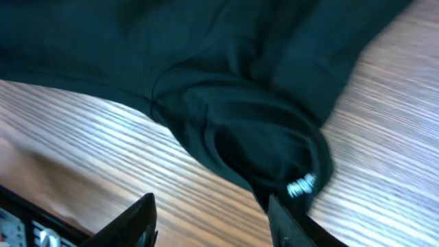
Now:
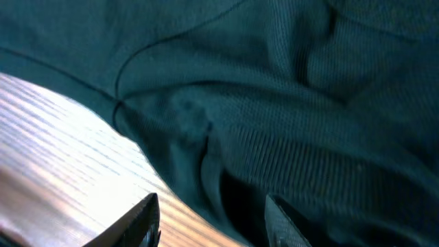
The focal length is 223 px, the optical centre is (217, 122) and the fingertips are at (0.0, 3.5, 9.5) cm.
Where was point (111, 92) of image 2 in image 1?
[149, 96]
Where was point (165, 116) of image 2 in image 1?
[181, 106]
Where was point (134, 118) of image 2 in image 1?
[163, 110]
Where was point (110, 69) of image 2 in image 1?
[148, 83]
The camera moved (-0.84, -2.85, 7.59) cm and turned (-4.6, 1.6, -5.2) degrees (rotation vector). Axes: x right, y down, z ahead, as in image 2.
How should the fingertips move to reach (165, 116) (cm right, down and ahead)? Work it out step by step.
Same point in image 1: (181, 106)
Lens distortion: small
Without the rotation = (181, 106) rotated by (4.6, -1.6, 5.2) degrees = (177, 84)
Parallax in y = 84 - 116 = -32 px
Pixels from centre = 84 - 122 = -38 px
Depth = (focal length * move down - pixels from centre * move ahead) / parallax = (223 * (-2.85) - (-38) * 7.59) / (-32) = (-635.55 - (-288.42)) / (-32) = -347.13 / (-32) = 10.8 cm
Right of the camera = (x - centre x) * depth / focal length = (165 - 217) * 10.8 / 223 = -2.5 cm
Down from the camera = (y - centre y) * depth / focal length = (116 - 122) * 10.8 / 223 = -0.3 cm
From the fingertips = (right, down, depth) - fingertips = (-2.5, -0.3, 10.8) - (0.0, 3.5, 9.5) = (-2.5, -3.8, 1.3) cm
Is that point where the fingertips would close? no
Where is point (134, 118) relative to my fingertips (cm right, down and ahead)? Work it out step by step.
Same point in image 1: (163, 110)
Lens distortion: small
Without the rotation = (163, 110) rotated by (4.6, -1.6, 5.2) degrees = (158, 87)
Parallax in y = 87 - 118 = -31 px
Pixels from centre = 87 - 122 = -35 px
Depth = (focal length * move down - pixels from centre * move ahead) / parallax = (223 * (-2.85) - (-35) * 7.59) / (-31) = (-635.55 - (-265.65)) / (-31) = -369.9 / (-31) = 11.9 cm
Right of the camera = (x - centre x) * depth / focal length = (134 - 217) * 11.9 / 223 = -4.4 cm
Down from the camera = (y - centre y) * depth / focal length = (118 - 122) * 11.9 / 223 = -0.2 cm
From the fingertips = (right, down, depth) - fingertips = (-4.4, -0.2, 11.9) - (0.0, 3.5, 9.5) = (-4.4, -3.7, 2.4) cm
Is that point where the fingertips would close? no
